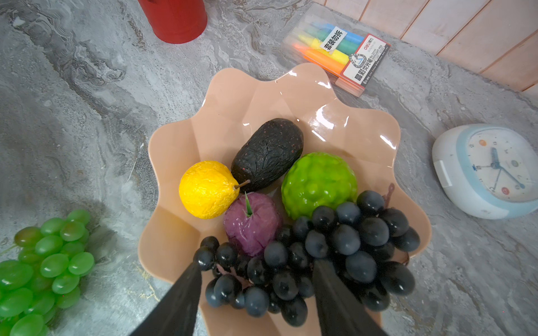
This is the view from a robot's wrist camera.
Prompt: If the bumpy lime-green ball near 320,180 got shoved toward the yellow ball near 208,193, would it move to the right from the camera's view?
Response: No.

Prompt: Would moving the gripper right in the camera's view bring it closer to the bumpy lime-green ball near 320,180?
Response: Yes.

